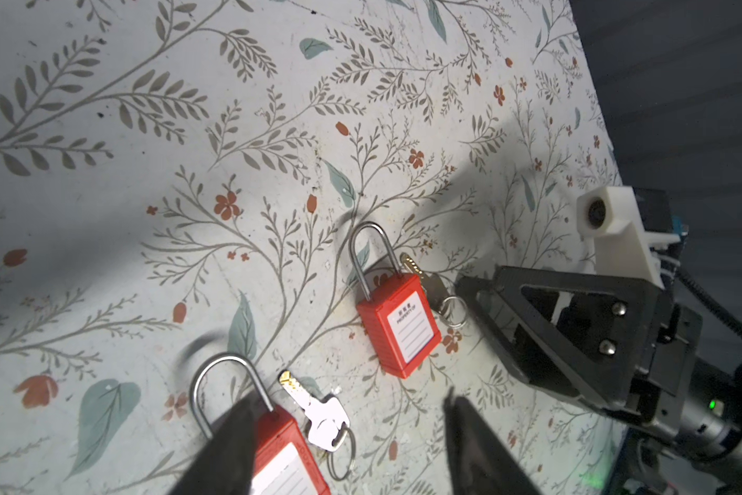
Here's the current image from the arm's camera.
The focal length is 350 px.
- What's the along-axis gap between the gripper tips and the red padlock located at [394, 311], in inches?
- Roughly 3.9 inches ahead of the tips.
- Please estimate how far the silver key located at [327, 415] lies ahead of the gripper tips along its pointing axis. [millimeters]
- Roughly 69 millimeters ahead of the tips.
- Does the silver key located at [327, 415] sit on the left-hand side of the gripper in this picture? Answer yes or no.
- yes
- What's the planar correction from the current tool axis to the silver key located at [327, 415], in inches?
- The alignment correction needed for the silver key located at [327, 415] in the gripper's own frame is 0.4 inches to the left and 3.7 inches down.
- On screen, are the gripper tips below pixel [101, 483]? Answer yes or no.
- No.
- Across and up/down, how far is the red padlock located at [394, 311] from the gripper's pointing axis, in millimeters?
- It's 28 millimeters to the right and 51 millimeters down.
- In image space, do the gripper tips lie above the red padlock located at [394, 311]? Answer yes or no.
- No.
